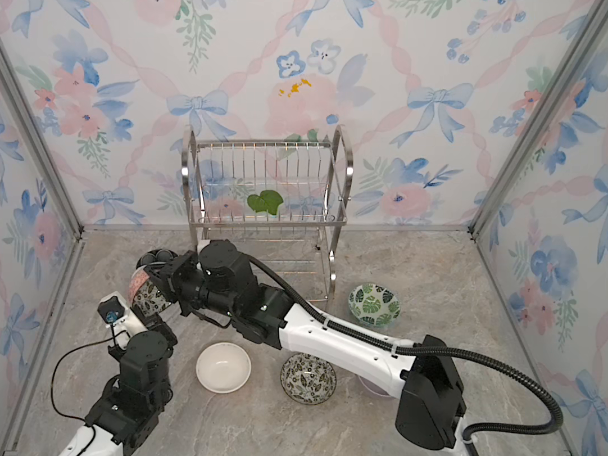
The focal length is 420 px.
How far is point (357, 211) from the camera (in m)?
1.232
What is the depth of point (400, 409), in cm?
52.2
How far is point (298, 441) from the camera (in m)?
0.854
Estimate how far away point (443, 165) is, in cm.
111.2
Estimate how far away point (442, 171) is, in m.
1.128
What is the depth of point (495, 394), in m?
0.912
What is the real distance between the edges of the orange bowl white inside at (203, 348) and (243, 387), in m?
0.121
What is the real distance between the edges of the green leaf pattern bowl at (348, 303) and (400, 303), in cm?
12.4
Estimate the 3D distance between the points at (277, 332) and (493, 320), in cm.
72.2
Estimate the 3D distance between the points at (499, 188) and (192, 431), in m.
0.995
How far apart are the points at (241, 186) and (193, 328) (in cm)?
41.9
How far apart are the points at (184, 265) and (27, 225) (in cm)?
56.8
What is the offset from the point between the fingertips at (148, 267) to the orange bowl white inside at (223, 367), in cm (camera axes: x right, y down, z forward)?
12.4, 21.9, 17.7
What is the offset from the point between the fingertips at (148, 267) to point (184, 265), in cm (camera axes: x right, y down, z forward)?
7.8, -0.4, -7.6
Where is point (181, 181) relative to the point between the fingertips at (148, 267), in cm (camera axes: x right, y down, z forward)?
5.4, -16.4, 4.2
